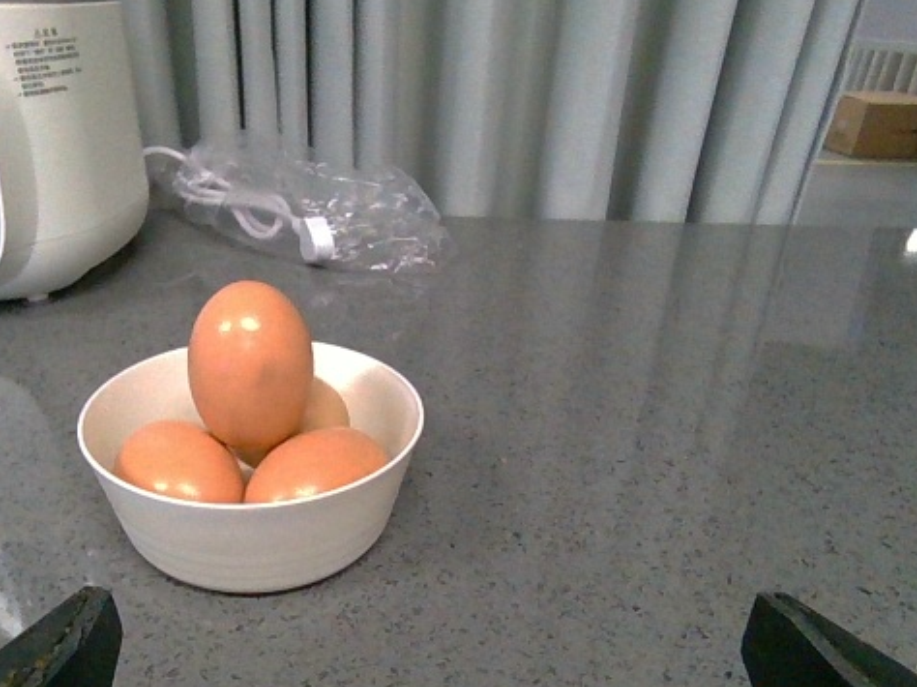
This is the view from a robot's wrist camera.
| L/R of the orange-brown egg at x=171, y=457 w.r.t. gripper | Left. |
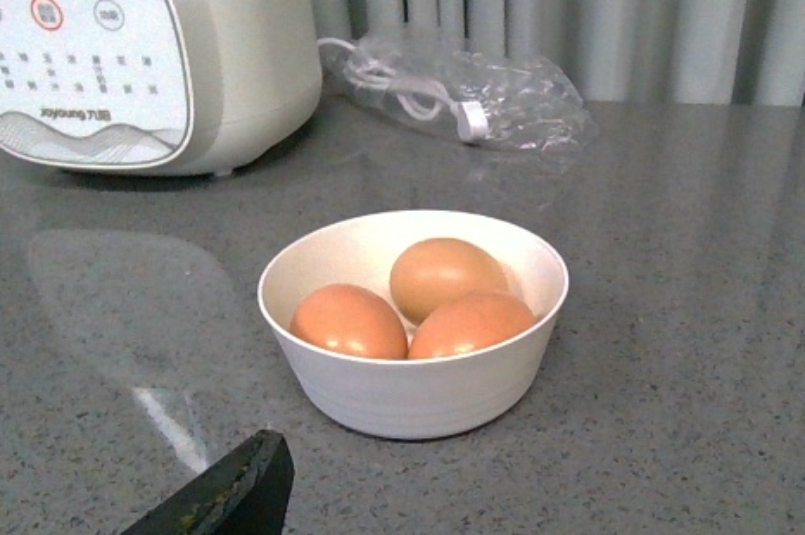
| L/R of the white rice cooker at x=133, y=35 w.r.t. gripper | Left. |
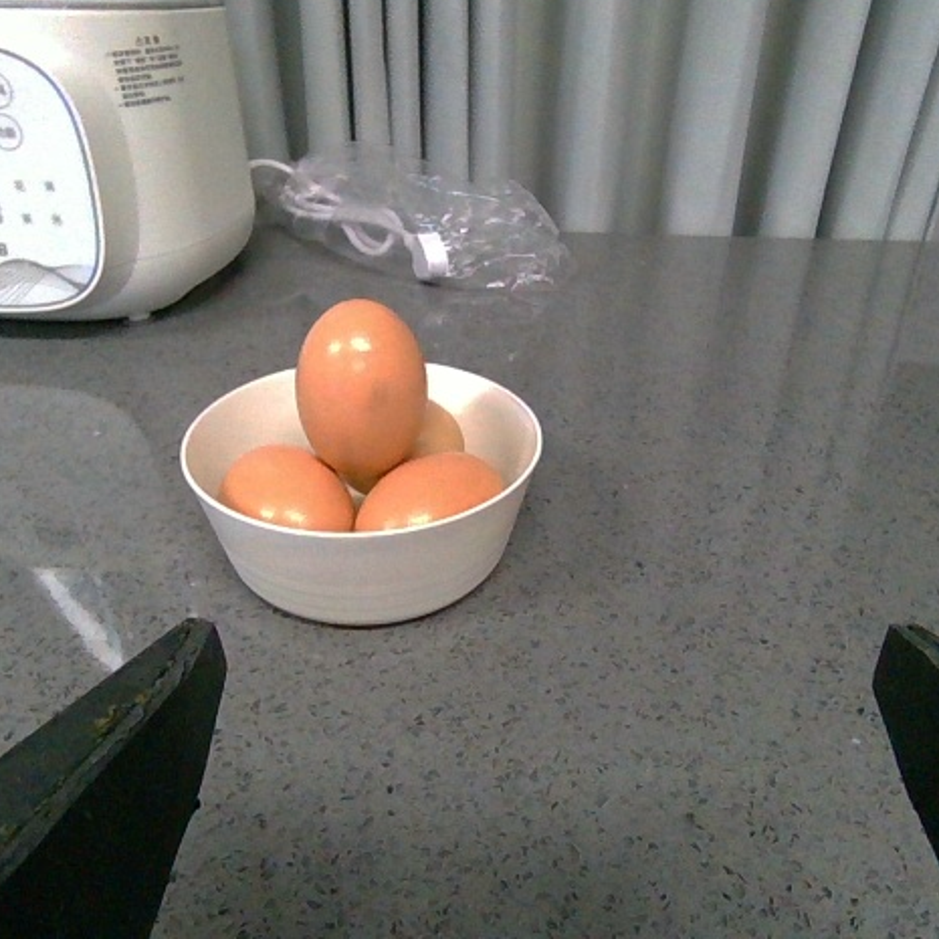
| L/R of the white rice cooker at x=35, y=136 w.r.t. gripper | Left. |
